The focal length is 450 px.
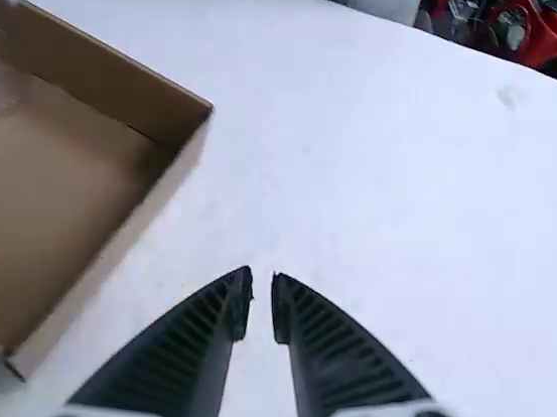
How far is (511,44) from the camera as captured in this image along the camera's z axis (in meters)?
1.360

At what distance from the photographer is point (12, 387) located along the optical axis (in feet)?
0.676

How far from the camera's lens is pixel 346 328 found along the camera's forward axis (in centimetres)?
10.6

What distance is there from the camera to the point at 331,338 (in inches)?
4.07

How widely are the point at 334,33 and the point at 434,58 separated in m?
0.108

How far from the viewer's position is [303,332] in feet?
0.351

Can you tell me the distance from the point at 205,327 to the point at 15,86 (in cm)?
24.9

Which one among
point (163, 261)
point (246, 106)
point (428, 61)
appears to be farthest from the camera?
point (428, 61)

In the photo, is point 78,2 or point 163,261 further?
point 78,2

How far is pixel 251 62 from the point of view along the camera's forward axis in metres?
0.366

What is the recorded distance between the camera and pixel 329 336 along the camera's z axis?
0.104 m

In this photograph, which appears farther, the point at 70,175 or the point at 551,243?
the point at 551,243

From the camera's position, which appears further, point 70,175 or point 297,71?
point 297,71

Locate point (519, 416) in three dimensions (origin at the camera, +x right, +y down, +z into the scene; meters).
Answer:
(0.148, 0.128, 0.275)

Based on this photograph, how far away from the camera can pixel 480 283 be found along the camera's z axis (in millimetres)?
320

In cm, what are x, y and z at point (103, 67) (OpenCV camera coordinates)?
(-9.7, -7.8, 25.6)

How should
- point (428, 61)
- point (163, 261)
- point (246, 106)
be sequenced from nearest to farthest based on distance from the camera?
point (163, 261) < point (246, 106) < point (428, 61)

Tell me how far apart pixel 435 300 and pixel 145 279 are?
186 millimetres

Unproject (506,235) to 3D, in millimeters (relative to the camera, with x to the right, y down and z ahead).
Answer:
(178, 21, 353)

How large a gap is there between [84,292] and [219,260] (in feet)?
0.252

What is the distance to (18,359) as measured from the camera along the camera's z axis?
177 mm

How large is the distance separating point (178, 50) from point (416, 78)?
219 millimetres

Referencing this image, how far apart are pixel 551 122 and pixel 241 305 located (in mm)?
456
